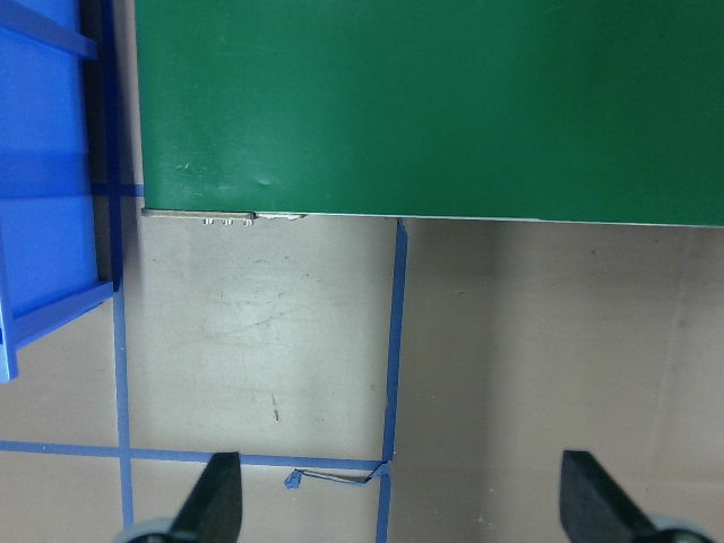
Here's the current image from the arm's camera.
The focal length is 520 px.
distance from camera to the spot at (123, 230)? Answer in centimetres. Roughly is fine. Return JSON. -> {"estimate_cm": 44}
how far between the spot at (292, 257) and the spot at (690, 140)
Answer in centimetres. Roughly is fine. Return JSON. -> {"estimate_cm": 31}
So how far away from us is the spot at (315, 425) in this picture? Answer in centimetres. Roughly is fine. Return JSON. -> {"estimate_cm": 47}
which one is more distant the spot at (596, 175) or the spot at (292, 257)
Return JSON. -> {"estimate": "spot at (292, 257)"}
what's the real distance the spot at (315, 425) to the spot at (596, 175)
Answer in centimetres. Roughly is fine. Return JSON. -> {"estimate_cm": 31}
